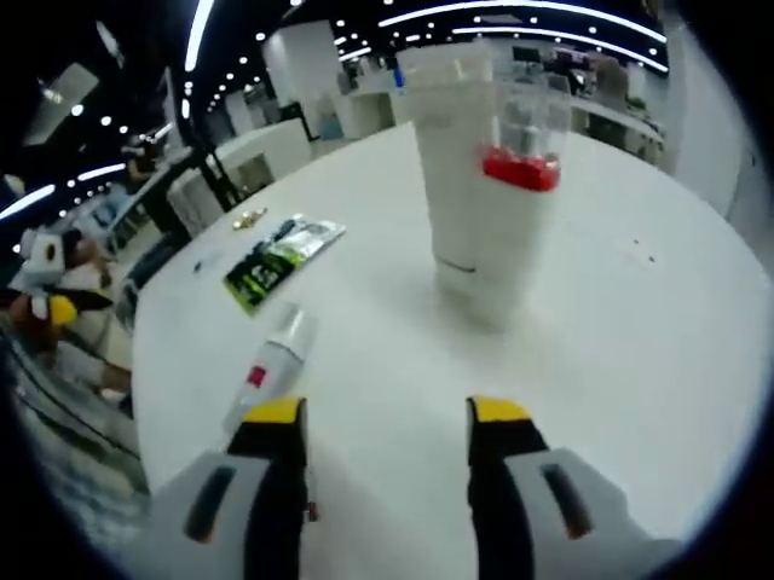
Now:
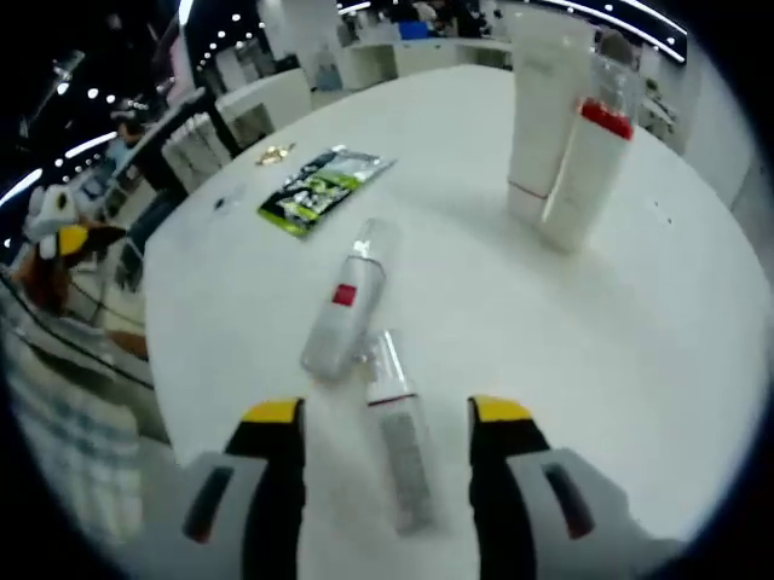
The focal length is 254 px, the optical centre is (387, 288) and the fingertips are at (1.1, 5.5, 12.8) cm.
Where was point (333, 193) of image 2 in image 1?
[280, 269]
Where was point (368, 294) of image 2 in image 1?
[278, 377]
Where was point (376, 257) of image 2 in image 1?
[289, 344]
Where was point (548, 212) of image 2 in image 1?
[476, 285]
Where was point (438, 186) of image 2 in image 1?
[377, 260]
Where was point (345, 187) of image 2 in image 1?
[292, 263]
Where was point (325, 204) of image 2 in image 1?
[273, 280]
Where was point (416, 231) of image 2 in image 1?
[345, 313]
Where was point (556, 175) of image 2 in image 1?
[476, 245]
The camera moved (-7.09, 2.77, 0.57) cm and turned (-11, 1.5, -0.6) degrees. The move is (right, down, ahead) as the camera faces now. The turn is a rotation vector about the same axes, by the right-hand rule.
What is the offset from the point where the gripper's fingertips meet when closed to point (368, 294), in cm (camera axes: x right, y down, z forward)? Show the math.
Same point in image 1: (278, 377)
Lens distortion: too large to triangulate
Estimated depth ≈ 16.3 cm
Right of the camera = (x - centre x) × depth / focal length = (368 - 387) × 16.3 / 254 = -1.2 cm
Down from the camera = (y - centre y) × depth / focal length = (294 - 288) × 16.3 / 254 = 0.4 cm
From the fingertips = (right, down, depth) - fingertips = (-1.2, 0.4, 16.3) - (1.1, 5.5, 12.8) = (-2.3, -5.1, 3.5) cm
Would the fingertips close on that exact spot? no
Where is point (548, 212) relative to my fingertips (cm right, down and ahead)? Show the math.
Same point in image 1: (476, 285)
Lens distortion: too large to triangulate
Estimated depth ≈ 16.9 cm
Right of the camera ≈ 13.0 cm
Down from the camera ≈ -6.2 cm
From the fingertips = (right, down, depth) - fingertips = (13.0, -6.2, 16.9) - (1.1, 5.5, 12.8) = (11.9, -11.7, 4.1) cm
Would the fingertips close on that exact spot? no
